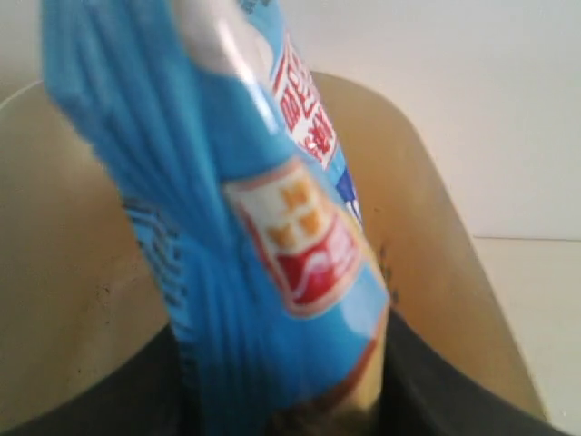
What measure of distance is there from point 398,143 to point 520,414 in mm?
144

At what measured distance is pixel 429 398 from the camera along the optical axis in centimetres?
7.0

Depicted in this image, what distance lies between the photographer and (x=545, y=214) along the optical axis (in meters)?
0.338

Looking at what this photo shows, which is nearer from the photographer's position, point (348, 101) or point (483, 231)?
point (348, 101)

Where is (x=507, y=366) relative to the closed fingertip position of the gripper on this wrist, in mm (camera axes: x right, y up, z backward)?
(65, -18, -13)

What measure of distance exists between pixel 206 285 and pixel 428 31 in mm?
204

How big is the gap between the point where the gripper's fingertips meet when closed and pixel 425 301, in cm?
7.6

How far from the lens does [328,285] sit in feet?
0.205

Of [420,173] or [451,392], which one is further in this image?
[420,173]

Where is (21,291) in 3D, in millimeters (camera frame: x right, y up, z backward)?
(-118, -40, -199)

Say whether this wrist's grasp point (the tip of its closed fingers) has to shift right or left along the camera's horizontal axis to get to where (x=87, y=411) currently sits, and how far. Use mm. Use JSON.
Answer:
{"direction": "left", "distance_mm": 28}

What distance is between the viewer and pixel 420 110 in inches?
10.26

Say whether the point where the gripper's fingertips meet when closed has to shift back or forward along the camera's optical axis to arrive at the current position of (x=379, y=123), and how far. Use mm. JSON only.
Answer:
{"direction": "forward", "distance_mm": 90}

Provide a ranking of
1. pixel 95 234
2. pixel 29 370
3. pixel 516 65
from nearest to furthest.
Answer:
1. pixel 29 370
2. pixel 516 65
3. pixel 95 234

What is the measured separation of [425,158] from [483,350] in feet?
0.245

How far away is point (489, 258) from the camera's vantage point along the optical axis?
339mm

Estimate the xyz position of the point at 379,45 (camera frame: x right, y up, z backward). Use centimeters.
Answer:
(4.6, 7.8, -22.8)

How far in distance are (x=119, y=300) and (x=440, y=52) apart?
0.237m

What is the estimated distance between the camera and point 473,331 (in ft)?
0.486

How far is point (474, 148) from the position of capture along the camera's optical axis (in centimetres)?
28.4

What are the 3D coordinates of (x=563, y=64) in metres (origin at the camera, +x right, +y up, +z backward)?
(0.145, 0.071, -0.239)

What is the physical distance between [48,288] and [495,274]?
11.41 inches

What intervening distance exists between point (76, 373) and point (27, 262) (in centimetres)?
8.2

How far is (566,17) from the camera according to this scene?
0.219 metres

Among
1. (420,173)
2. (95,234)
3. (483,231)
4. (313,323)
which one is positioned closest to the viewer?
(313,323)

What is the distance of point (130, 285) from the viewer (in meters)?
0.290

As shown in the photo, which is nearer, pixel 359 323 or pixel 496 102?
pixel 359 323
